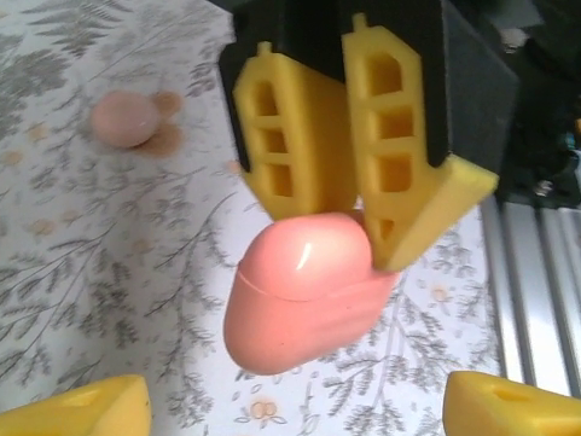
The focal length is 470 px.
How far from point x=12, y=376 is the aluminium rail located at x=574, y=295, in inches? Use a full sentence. Between the aluminium rail located at x=574, y=295 and point x=12, y=376, the distance is 14.3 inches.
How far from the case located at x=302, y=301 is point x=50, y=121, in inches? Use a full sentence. Between point x=50, y=121 and the case located at x=302, y=301, the distance is 13.0 inches.
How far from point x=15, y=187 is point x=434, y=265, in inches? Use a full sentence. Between point x=434, y=265 and point x=15, y=187, the distance is 11.8 inches.
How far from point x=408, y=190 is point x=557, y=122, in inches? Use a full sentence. Between point x=557, y=122 and point x=408, y=190, the distance is 13.7 inches.
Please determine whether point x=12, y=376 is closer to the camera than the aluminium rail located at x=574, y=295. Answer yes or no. Yes.
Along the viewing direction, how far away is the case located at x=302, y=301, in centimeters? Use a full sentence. In camera coordinates, the case located at x=302, y=301 has a depth of 11.2 centimeters.
